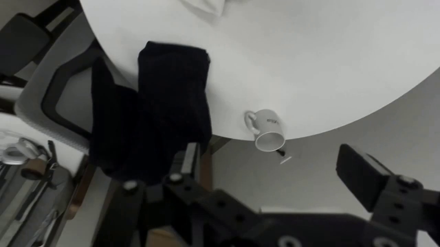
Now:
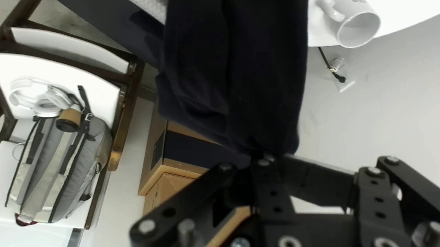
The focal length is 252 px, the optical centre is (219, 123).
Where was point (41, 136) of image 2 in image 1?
[4, 181]
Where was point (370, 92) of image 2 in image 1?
[299, 168]
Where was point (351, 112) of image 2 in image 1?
[285, 182]
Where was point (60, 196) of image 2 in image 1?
[12, 243]
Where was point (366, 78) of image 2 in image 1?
[298, 155]
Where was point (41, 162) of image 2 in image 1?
out of view
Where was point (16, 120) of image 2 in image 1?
out of view
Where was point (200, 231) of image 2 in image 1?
on the gripper
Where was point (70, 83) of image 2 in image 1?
[40, 138]
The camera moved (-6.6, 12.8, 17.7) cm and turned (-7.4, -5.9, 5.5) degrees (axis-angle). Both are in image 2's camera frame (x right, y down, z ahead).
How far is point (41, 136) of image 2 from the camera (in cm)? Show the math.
Same point in image 1: (4, 181)
Lens distortion: small
Corrected for the turn = (4, 181) rotated by (7.4, 5.9, -5.5) degrees = (54, 162)
Parallax in y = 162 − 136 = 26 px
Pixels from centre = 162 − 123 = 39 px
Depth = (focal length × move down − pixels from centre × move ahead) ÷ parallax = (252 × 12.8 − 39 × 17.7) ÷ 26 = (3225.6 − 690.3) ÷ 26 = 2535.3 ÷ 26 = 97.5 cm
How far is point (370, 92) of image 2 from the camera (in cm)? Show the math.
Same point in image 1: (299, 168)
Lens distortion: small
Corrected for the turn = (299, 168) rotated by (7.4, 5.9, -5.5) degrees = (330, 127)
Parallax in x = 330 − 370 = -40 px
Pixels from centre = 330 − 219 = 111 px
Depth = (focal length × move right − pixels from centre × move ahead) ÷ parallax = (252 × (-6.6) − 111 × 17.7) ÷ (-40) = (-1663.2 − 1964.7) ÷ (-40) = -3627.9 ÷ (-40) = 90.7 cm
